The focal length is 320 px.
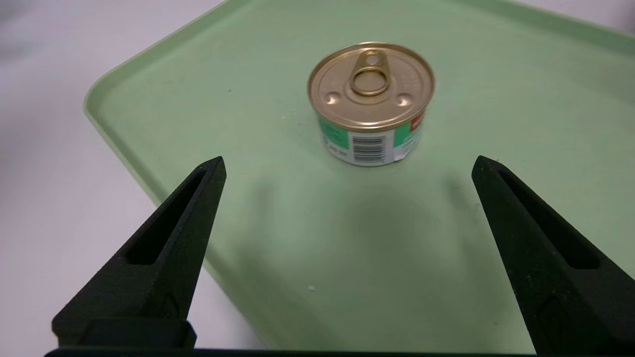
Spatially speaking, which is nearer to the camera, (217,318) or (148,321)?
(148,321)

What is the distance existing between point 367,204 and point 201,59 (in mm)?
192

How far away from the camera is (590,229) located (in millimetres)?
147

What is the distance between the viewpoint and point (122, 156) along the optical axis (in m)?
0.207

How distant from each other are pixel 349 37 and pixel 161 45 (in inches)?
6.19

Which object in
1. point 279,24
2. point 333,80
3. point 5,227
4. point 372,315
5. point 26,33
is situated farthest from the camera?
point 26,33

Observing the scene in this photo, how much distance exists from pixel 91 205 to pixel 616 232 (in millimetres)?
283

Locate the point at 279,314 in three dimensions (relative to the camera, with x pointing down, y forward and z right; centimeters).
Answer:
(6.1, 14.6, -1.9)

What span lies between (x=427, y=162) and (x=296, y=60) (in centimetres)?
13.1

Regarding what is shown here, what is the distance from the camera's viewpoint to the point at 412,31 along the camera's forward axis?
0.245 metres

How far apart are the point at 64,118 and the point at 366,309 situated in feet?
0.886

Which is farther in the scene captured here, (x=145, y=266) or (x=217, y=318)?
(x=217, y=318)

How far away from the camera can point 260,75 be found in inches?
9.52

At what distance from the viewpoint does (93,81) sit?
275 mm

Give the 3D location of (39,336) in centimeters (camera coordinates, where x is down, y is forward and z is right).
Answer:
(7.8, 15.9, -14.0)

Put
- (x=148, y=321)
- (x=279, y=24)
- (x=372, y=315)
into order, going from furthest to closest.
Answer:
(x=279, y=24), (x=372, y=315), (x=148, y=321)

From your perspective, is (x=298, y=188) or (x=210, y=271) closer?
(x=210, y=271)

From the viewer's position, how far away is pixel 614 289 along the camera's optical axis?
0.066m

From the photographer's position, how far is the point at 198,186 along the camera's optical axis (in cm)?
9.9

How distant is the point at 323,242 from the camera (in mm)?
162

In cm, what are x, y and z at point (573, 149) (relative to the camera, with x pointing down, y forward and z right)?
(-1.7, 17.0, 13.5)

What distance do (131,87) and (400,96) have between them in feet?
0.713

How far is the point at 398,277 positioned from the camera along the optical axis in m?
0.147
